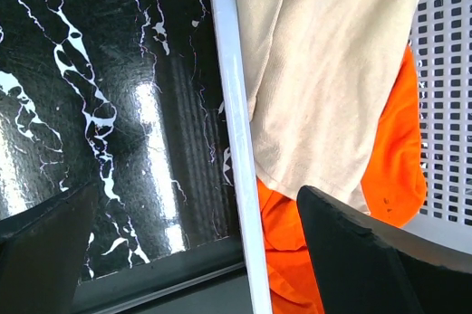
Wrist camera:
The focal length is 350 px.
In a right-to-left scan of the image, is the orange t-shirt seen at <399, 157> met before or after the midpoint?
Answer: before
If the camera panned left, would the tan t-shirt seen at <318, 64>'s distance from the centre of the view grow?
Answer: yes
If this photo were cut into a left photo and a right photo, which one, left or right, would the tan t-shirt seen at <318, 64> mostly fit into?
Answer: right
